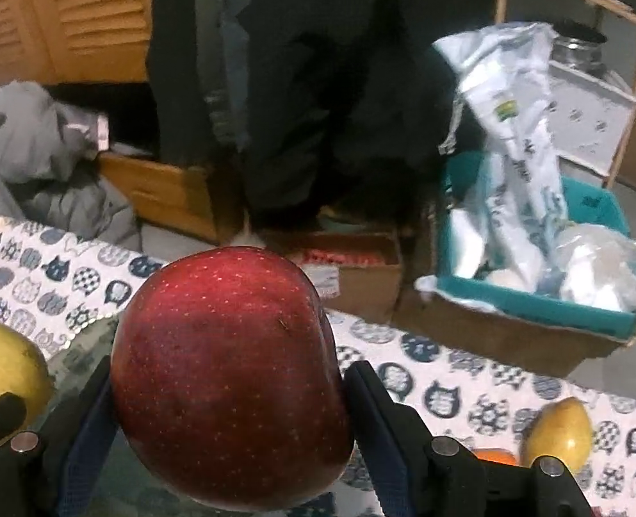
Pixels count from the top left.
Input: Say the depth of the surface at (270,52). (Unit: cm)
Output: roughly 42.1 centimetres
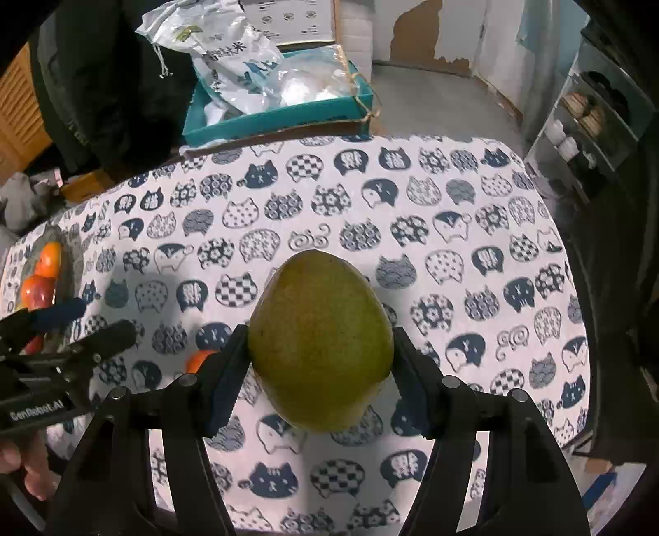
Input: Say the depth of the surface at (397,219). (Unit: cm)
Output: roughly 25.4 centimetres
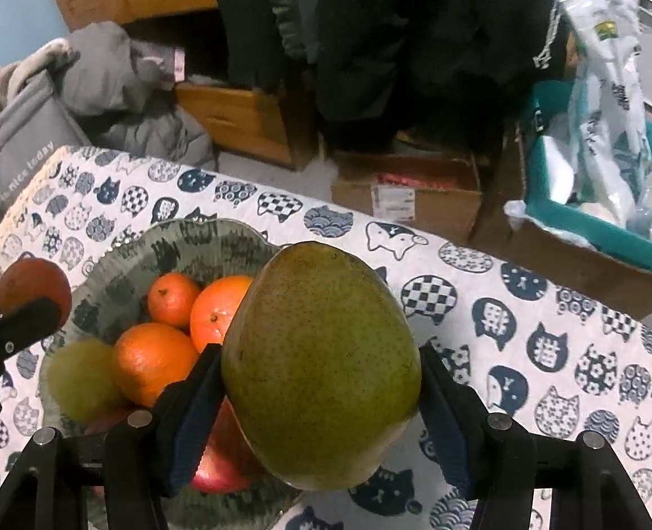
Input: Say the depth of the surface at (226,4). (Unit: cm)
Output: roughly 40.4 centimetres
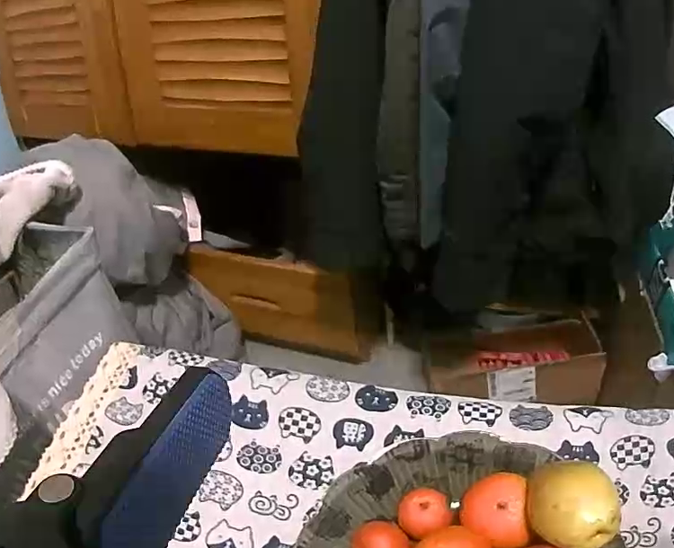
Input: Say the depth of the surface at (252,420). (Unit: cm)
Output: roughly 52.6 centimetres
